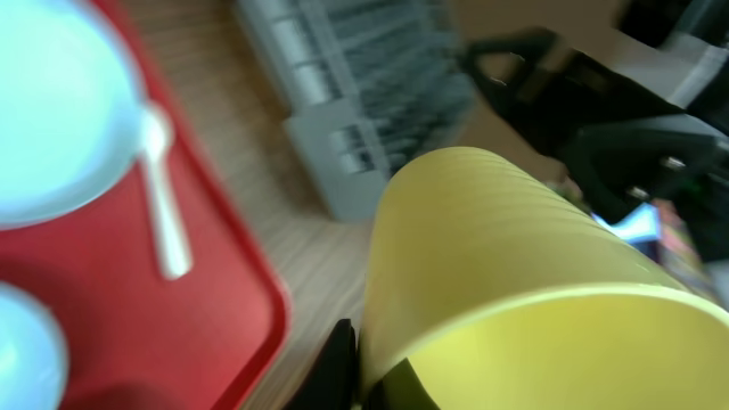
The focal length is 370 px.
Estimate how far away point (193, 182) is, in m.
0.351
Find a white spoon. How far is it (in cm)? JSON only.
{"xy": [171, 238], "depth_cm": 31.7}
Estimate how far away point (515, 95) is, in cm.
27.4
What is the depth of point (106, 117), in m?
0.293
